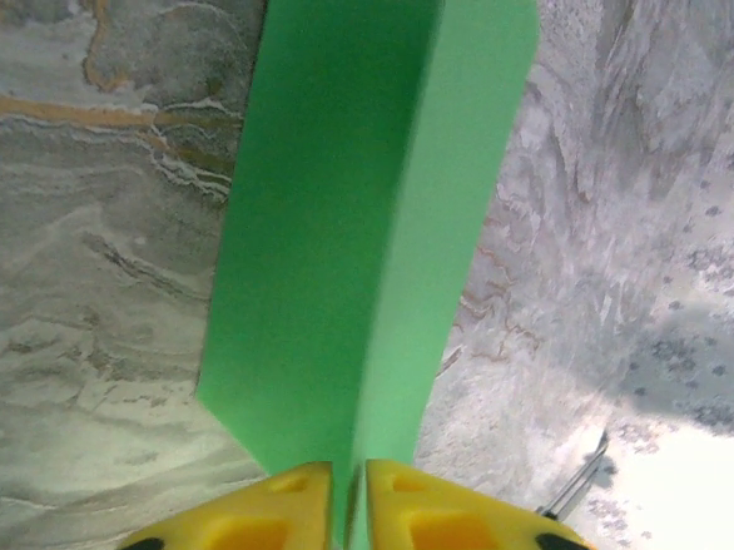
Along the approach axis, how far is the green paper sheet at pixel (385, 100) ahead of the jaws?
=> 15 millimeters more.
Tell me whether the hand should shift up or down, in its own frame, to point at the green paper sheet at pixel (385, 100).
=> The gripper should go up.
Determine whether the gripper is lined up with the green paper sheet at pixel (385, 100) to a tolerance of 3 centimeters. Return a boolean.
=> false
